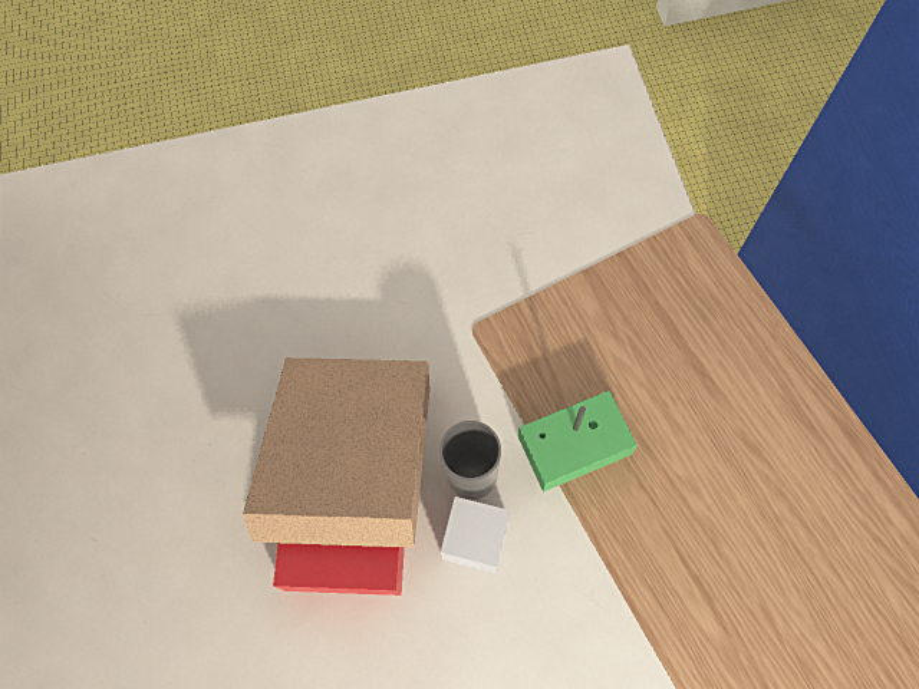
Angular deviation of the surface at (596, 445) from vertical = 90°
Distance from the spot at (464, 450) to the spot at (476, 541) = 9.4 centimeters
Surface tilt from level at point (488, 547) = 0°
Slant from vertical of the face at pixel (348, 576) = 90°
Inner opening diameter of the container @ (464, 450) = 4.6 centimeters
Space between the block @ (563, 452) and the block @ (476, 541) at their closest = 4.0 centimeters
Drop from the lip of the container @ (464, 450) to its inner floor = 8.3 centimeters
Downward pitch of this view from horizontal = 68°
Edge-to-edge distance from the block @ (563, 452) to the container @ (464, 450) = 2.8 centimeters
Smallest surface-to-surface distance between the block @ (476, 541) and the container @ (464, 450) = 0.8 centimeters
